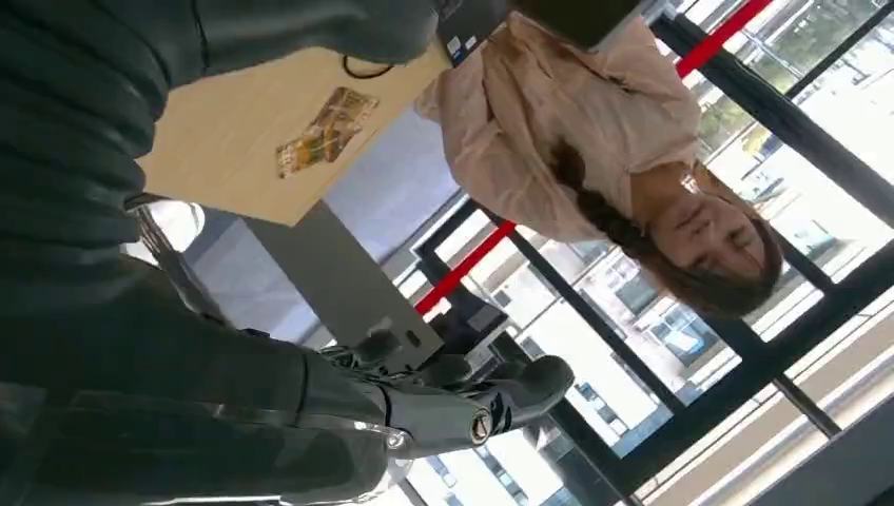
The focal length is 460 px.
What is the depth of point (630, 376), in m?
3.155
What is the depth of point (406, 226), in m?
3.158
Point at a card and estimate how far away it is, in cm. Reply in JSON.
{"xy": [326, 131], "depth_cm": 53.9}
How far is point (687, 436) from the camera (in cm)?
294.0
